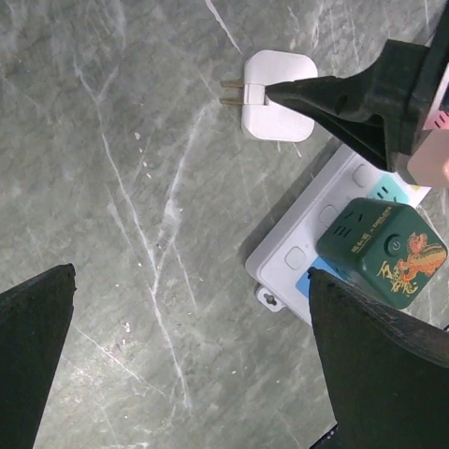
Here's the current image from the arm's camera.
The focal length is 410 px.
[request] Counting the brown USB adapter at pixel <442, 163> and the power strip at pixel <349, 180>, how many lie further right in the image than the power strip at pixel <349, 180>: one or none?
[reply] One
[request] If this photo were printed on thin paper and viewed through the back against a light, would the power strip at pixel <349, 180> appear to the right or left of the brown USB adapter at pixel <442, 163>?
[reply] Right
